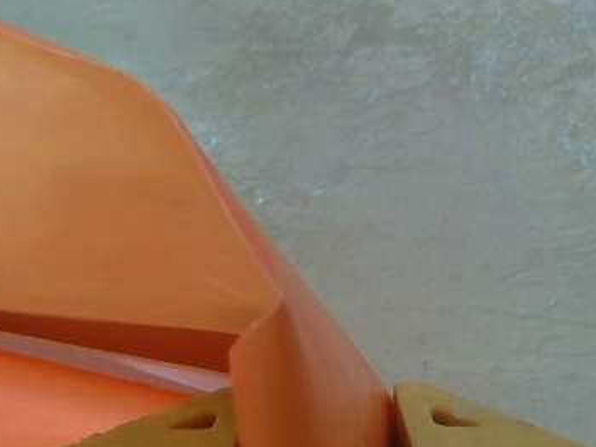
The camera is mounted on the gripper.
The surface at (x=525, y=341) sits 23.5 centimeters from the camera.
Looking at the surface at (x=480, y=280) and the surface at (x=583, y=4), the camera sits closer to the surface at (x=480, y=280).
Of the surface at (x=498, y=312) and the surface at (x=232, y=61), the lower depth value goes to the surface at (x=498, y=312).
The surface at (x=481, y=141) has a depth from the camera of 27.4 centimeters.
The distance between the lens and the surface at (x=530, y=305) is 24.0 centimeters.
